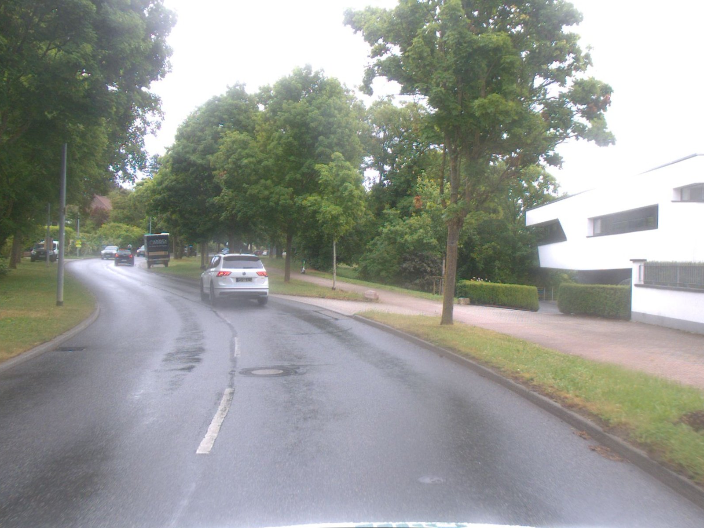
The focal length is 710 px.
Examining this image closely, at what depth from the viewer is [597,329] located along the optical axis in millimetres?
18202

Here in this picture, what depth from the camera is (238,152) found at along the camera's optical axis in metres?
34.6

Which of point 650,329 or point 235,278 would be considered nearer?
point 650,329

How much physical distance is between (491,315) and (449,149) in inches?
339

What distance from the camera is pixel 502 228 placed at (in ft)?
209

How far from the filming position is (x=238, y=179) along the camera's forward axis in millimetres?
37045

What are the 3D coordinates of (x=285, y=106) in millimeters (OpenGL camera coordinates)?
(-3206, 7283, -34592)

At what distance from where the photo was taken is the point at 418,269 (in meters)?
52.6

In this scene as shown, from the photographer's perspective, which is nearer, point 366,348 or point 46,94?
point 366,348

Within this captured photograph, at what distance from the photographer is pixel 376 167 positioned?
62.6 meters

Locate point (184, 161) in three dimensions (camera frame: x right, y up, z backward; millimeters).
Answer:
(-10398, 6051, -44339)

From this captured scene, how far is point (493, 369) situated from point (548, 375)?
3.82ft

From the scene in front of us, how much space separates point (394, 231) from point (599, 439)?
1870 inches

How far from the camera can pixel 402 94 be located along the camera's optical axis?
15739 millimetres

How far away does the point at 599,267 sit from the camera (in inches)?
1564

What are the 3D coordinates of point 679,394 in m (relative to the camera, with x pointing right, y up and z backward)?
(3.29, -1.25, -7.06)

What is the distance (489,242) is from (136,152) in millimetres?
41886

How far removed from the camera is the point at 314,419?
6934 mm

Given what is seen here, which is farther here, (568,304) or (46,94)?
(568,304)

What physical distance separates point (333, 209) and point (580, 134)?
56.2ft

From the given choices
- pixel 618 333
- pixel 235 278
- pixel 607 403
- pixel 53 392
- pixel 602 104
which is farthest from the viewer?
pixel 235 278

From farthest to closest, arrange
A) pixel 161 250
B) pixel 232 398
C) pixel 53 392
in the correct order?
pixel 161 250 > pixel 53 392 > pixel 232 398

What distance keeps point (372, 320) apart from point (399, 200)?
4468 centimetres
